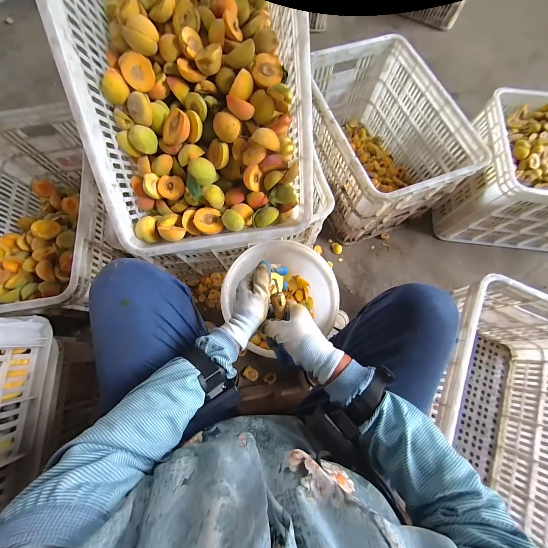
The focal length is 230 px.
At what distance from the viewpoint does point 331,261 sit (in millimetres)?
826

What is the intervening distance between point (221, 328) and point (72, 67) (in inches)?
17.33

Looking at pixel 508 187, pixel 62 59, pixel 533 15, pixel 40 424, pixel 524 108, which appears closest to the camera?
pixel 62 59

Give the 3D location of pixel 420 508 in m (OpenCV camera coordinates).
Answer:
(0.153, 0.245, 0.244)

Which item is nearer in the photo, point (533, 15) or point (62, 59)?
point (62, 59)

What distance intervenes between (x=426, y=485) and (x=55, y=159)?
1.114 m

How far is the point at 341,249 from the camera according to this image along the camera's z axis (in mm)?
818

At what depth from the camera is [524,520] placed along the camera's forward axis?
540mm

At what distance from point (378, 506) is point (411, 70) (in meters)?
1.016

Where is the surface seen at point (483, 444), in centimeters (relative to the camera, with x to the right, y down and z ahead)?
(58.3, 47.5, 65.2)

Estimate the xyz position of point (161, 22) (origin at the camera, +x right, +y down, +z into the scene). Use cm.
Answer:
(-21.0, -46.7, 43.5)

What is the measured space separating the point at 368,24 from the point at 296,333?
1660 millimetres

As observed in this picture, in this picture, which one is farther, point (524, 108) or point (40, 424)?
point (524, 108)

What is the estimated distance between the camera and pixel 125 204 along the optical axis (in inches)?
17.22

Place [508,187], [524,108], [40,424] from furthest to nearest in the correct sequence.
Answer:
[524,108] > [508,187] > [40,424]

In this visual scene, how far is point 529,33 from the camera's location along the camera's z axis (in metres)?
1.318

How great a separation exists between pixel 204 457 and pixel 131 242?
0.365 meters

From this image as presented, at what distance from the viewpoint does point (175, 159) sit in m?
0.469

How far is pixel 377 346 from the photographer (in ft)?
1.154

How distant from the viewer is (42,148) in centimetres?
67.6

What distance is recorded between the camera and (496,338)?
0.724 meters

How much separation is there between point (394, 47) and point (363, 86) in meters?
0.123
